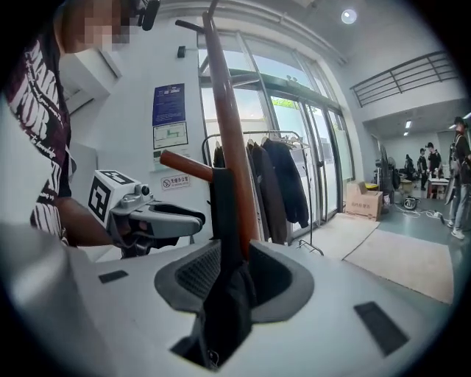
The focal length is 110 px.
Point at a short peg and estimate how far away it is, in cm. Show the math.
Location: (188, 166)
Edges: (160, 155), (212, 175)
Span in pixels = √((212 - 160)² + (175 - 155)²) = 56 px
True span ≈ 6.1 cm
Distance from the camera = focal length · true span / span in pixels = 110 · 6.1 / 56 = 12.0 cm
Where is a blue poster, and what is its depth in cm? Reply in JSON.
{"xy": [168, 104], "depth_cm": 77.2}
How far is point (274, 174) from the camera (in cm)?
76.9
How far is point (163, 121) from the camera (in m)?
0.77
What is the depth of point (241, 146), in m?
0.14
